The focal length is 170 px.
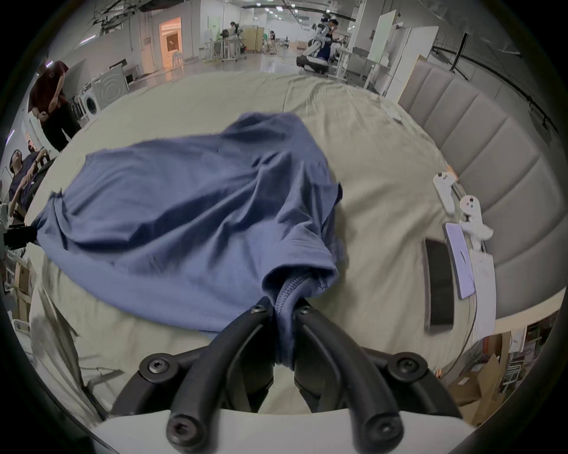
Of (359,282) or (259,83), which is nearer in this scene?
(359,282)

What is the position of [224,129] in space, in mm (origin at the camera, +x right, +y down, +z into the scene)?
(-111, -183, 269)

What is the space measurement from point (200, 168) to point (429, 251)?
1.276ft

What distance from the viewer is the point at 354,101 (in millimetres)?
489

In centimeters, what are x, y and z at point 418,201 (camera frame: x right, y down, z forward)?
(27.1, -5.3, 26.6)

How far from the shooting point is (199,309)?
141mm

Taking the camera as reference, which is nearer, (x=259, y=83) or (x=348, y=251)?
(x=348, y=251)

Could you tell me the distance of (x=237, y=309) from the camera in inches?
5.73

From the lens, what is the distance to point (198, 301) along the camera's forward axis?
0.145m

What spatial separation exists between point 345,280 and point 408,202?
0.685 feet

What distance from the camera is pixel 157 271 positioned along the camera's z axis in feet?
0.496

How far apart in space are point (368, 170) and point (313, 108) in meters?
0.263

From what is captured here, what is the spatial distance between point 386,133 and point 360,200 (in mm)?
328

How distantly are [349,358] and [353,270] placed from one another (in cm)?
15.2

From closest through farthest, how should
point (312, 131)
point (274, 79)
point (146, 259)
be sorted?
point (146, 259)
point (312, 131)
point (274, 79)

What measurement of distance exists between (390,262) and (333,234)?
95 millimetres

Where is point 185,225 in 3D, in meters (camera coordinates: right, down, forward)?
(-0.115, -0.002, 0.174)

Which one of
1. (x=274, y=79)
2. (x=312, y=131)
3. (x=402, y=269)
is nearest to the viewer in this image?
(x=402, y=269)

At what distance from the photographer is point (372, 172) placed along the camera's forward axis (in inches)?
11.07

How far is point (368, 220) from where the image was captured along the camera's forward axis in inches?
8.89

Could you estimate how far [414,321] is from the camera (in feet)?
0.529

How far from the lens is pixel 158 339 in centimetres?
12.2

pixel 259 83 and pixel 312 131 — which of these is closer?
pixel 312 131
